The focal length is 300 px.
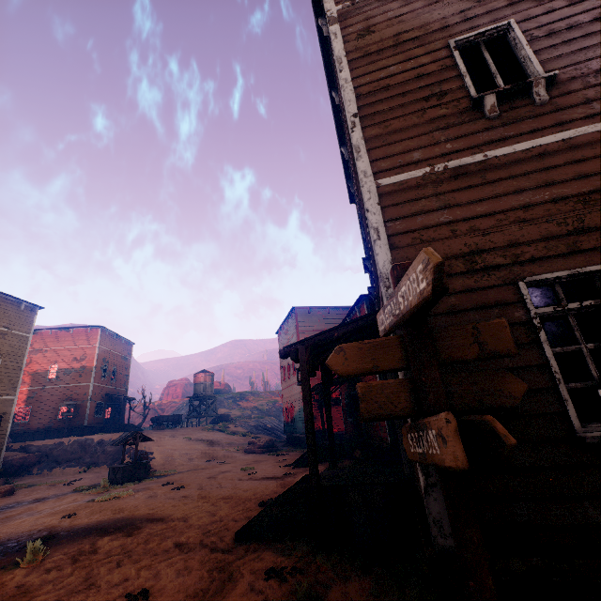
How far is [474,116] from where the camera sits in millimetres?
3928

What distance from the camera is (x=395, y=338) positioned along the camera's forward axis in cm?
239

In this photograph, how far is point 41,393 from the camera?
30.2 metres

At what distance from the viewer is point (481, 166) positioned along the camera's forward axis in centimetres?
368

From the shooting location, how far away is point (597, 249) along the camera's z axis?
3.06 m

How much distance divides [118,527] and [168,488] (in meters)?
4.51

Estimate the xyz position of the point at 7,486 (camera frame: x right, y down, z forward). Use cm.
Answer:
(-1463, 929, 1498)

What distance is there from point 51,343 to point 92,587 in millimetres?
35856

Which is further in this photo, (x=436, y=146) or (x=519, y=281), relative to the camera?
(x=436, y=146)

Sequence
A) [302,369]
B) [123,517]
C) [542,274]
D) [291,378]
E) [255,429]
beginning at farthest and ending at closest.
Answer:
[255,429]
[291,378]
[123,517]
[302,369]
[542,274]

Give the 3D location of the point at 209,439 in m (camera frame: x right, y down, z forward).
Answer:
(-8.81, 13.47, 29.22)

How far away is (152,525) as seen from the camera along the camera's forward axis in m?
7.68

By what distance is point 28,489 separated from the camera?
15.7m

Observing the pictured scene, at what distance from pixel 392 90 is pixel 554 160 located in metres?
2.38

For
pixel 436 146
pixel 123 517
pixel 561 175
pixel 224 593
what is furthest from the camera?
pixel 123 517

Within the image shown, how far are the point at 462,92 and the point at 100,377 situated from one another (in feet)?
127

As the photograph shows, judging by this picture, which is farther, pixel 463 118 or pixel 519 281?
pixel 463 118

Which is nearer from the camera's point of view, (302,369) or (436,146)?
(436,146)

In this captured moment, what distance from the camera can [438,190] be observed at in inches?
147

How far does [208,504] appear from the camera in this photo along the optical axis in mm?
9133

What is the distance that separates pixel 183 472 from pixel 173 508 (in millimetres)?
8188

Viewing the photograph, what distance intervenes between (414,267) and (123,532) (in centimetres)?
946

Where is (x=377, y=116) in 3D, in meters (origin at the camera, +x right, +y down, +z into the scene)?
(1.11, -2.67, 4.38)
